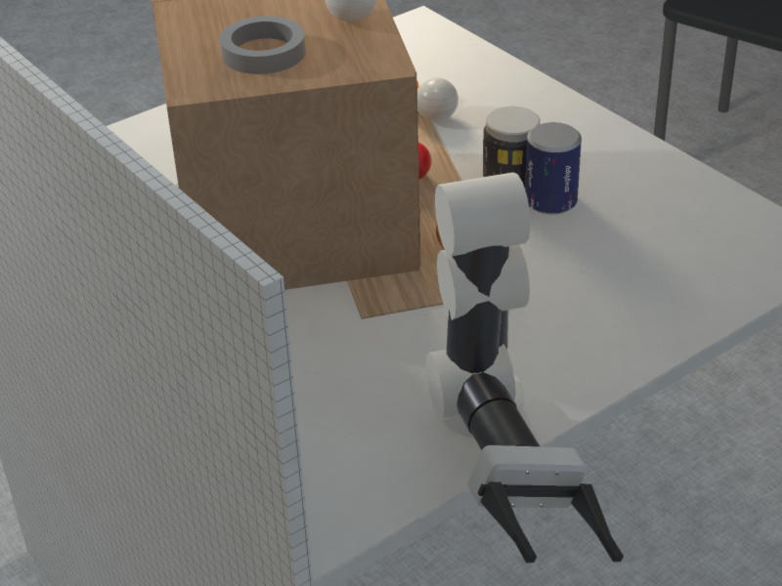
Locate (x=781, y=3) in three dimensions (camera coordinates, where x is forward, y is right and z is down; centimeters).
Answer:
(313.6, 87.5, -65.0)

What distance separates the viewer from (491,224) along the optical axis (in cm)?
144.3

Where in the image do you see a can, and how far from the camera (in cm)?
(552, 167), 190.2 cm

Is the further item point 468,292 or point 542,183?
point 542,183

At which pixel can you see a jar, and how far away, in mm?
[507,141], 1952 mm

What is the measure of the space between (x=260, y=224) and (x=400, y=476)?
0.393 meters

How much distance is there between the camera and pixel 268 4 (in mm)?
1838

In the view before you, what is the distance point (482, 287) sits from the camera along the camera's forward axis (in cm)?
148.5

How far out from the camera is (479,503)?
1418mm

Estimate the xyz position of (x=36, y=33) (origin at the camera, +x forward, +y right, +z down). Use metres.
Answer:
(4.113, -1.042, -0.763)

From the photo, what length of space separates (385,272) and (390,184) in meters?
0.140

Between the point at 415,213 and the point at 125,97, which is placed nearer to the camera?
the point at 415,213

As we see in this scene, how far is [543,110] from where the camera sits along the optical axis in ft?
7.134

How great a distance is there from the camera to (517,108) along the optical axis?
1.996m

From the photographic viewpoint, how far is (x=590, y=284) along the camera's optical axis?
182.8cm

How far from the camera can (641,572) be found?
8.049ft

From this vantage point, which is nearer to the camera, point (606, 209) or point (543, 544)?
point (606, 209)

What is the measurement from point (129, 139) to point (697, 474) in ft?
4.061

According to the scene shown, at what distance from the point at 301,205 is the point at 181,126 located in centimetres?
19.1
